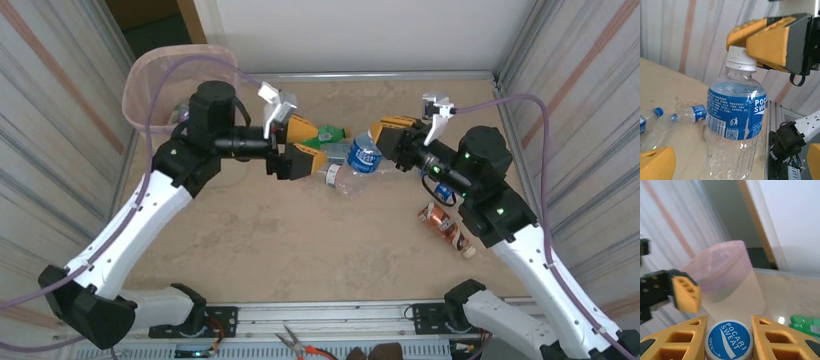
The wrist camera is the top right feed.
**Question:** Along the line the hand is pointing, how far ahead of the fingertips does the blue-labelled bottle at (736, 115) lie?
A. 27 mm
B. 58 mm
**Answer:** B

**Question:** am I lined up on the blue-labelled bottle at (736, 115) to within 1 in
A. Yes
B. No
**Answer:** A

